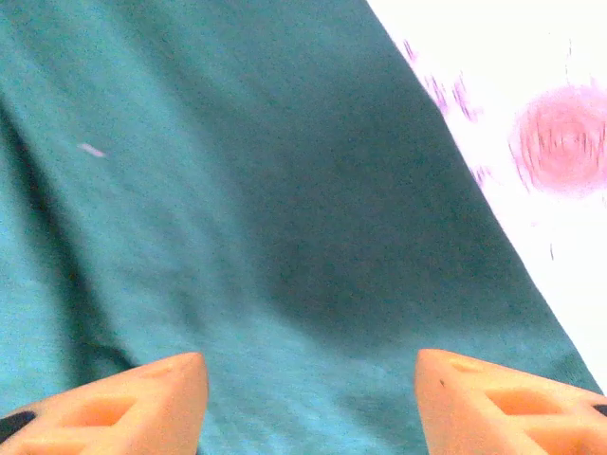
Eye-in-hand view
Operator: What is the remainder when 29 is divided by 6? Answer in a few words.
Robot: The remainder is 5
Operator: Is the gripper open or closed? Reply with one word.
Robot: Open
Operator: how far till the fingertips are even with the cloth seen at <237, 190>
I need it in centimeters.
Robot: Still 6.3cm.
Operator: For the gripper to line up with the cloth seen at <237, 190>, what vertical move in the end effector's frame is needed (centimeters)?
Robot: Target offset 2.5cm up.
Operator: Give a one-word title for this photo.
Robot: Fabric
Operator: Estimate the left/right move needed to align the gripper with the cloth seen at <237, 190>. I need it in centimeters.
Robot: It comes to 2.7cm to the left.
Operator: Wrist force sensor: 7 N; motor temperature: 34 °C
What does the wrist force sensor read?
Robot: 7 N
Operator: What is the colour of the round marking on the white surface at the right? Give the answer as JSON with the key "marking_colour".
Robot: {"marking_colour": "pink"}
